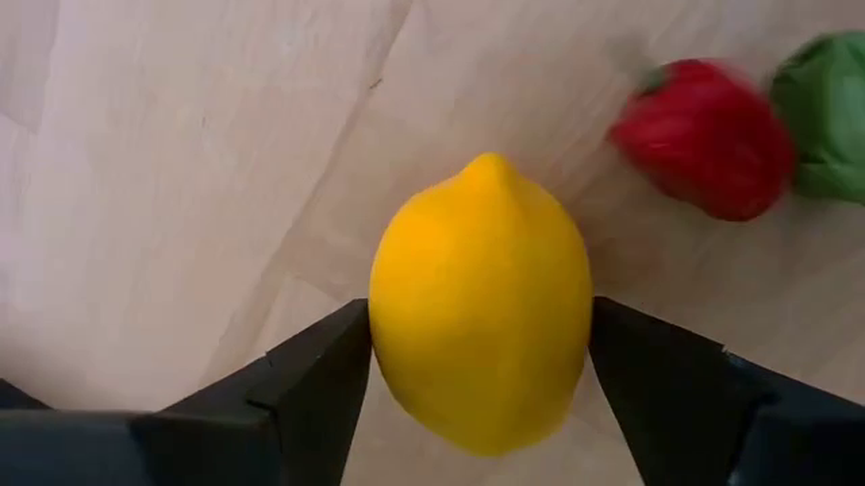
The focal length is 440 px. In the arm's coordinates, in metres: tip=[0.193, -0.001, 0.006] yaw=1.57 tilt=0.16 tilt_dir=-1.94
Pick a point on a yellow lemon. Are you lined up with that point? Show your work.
Yellow lemon: at (481, 304)
Spot straight below the gripper: (476, 324)
Gap right in the image ~ 0.002 m
Gap up in the image ~ 0.016 m
Image right, in the arm's axes = (cos(yaw), sin(yaw)) = (cos(1.57), sin(1.57)) = (0.001, 1.000)
Image up, in the arm's axes = (-sin(yaw), cos(yaw)) = (-1.000, 0.001)
Move = gap right * image right + gap up * image up = 0.002 * (0.001, 1.000) + 0.016 * (-1.000, 0.001) = (-0.016, 0.002) m
New position = tip + move = (0.193, -0.001) + (-0.016, 0.002) = (0.177, 0.001) m
Distance to move = sqrt((-0.016)**2 + 0.002**2) = 0.016 m
Lined up (within 0.02 m)? 0.016 < 0.02, so yes
